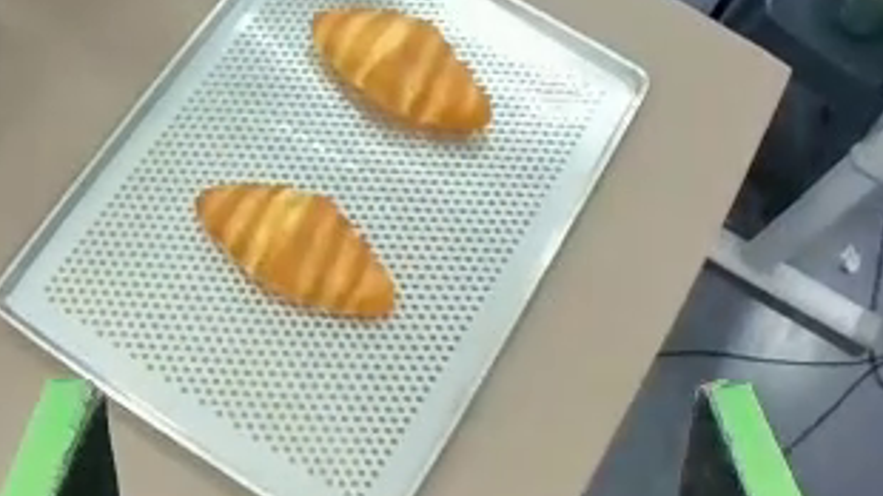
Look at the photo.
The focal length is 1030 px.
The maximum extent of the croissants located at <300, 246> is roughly twelve centimetres.
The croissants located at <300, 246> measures seven centimetres across.
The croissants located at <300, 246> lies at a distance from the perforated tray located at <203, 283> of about eight centimetres.
